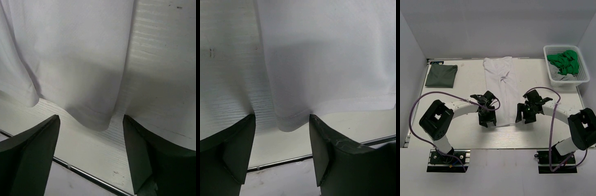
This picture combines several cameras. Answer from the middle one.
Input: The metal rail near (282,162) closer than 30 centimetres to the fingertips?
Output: Yes
